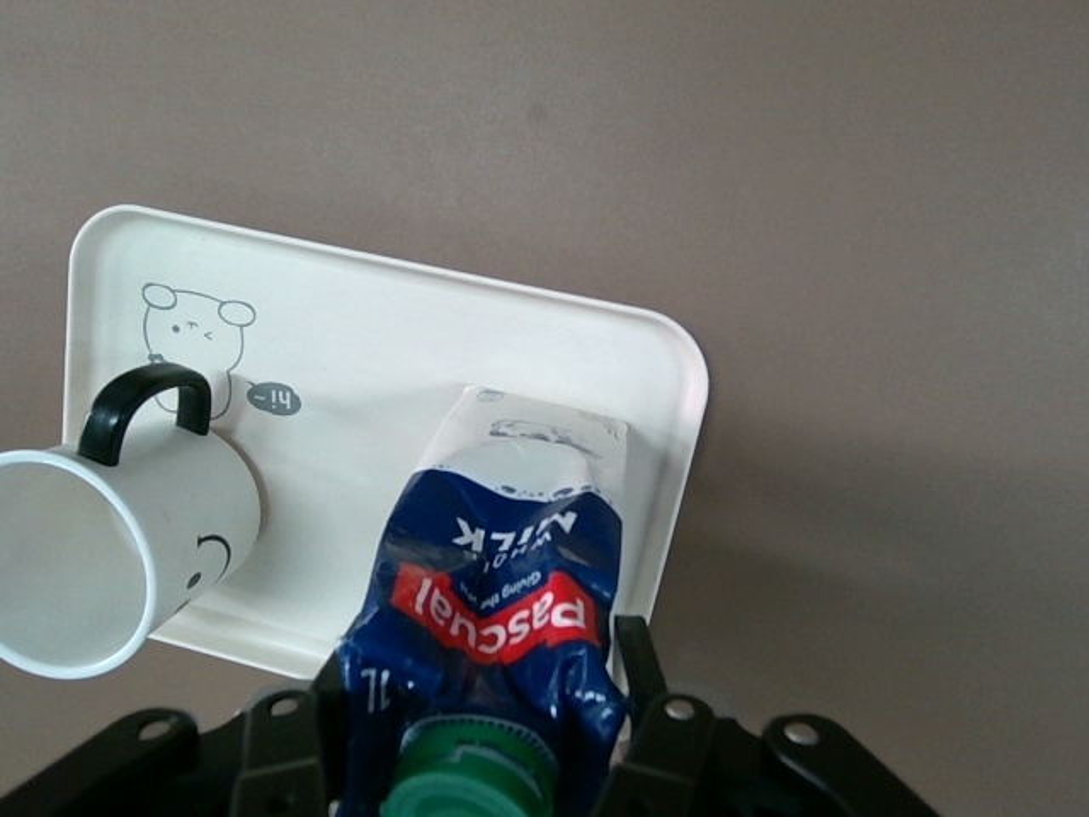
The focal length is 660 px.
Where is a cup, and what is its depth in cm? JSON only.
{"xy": [111, 543], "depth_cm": 32.5}
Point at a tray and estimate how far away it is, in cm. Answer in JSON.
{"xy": [334, 353], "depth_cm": 31.5}
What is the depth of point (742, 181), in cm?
28.0
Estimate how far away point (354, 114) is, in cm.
29.4
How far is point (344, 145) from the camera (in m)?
0.297
